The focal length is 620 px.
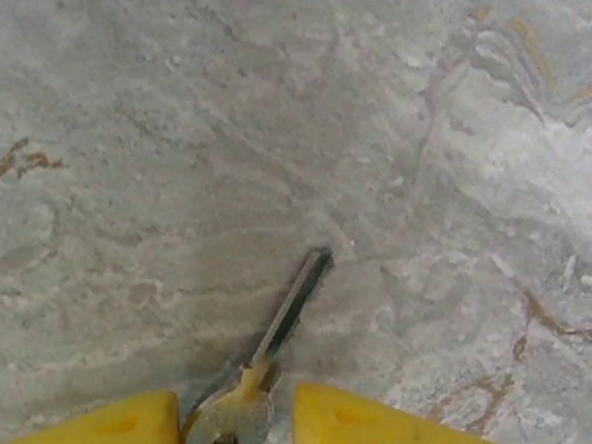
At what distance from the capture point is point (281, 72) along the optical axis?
0.084 metres

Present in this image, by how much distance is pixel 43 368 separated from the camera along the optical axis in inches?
3.42

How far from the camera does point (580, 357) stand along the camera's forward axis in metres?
0.121

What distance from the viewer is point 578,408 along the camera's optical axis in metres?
0.125

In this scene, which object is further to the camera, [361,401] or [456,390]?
[456,390]

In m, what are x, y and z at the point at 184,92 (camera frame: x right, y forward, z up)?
(-0.015, 0.081, 0.017)

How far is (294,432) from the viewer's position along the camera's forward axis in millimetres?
95

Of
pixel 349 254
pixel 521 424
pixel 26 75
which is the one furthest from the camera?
pixel 521 424

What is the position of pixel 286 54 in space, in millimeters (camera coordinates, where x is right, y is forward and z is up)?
(-1, 84, 23)

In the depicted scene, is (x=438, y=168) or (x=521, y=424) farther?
(x=521, y=424)

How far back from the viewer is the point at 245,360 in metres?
0.098

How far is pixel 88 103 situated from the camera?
77 mm

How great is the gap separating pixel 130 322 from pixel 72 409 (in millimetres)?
16

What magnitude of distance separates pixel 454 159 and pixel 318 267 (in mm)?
27

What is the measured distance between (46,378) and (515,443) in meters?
0.086

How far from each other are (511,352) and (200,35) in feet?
0.256

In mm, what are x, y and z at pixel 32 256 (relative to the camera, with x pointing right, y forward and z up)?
(-36, 81, -5)

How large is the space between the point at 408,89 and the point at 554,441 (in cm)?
7.8

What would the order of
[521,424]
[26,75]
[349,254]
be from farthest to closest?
[521,424] → [349,254] → [26,75]

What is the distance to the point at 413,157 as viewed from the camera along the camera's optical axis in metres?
0.096

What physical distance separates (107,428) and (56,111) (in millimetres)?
41

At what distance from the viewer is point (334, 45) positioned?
3.37 inches

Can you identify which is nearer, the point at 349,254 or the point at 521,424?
the point at 349,254
